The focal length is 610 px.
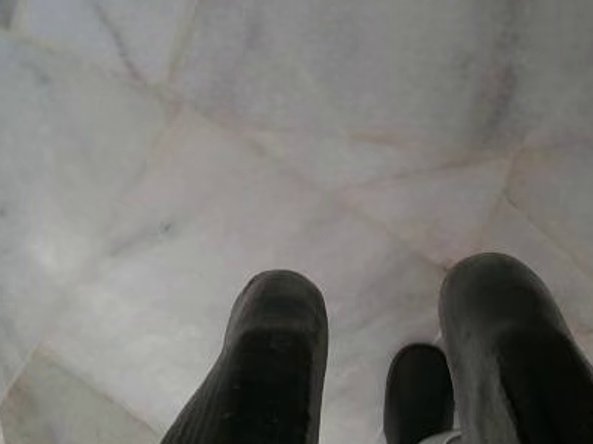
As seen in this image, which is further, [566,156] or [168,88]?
[168,88]

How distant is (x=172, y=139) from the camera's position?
692 millimetres

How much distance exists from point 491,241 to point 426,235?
6.9 cm

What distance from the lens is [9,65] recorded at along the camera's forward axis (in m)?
0.733

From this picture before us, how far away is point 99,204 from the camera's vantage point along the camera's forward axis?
2.301 ft

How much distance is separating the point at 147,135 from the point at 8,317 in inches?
10.31

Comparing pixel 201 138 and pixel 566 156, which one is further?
pixel 201 138

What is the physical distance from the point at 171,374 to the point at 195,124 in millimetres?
277

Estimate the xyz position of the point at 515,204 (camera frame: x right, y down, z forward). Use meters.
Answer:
(0.231, -0.019, 0.627)

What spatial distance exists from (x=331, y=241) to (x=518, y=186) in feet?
0.675

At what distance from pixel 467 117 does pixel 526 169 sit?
3.26 inches

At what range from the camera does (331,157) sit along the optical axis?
0.661m

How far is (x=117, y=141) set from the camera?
0.703 m

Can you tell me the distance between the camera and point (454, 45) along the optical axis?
65.1 cm

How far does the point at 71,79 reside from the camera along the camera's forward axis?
0.718 meters

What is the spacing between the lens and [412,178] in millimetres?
646

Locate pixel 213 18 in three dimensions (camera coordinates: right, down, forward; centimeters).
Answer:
(-9.0, -22.3, 69.5)

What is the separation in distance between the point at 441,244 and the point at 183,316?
0.291 meters

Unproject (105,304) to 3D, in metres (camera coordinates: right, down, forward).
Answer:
(-0.212, 0.093, 0.691)

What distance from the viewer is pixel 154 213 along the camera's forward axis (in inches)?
27.15
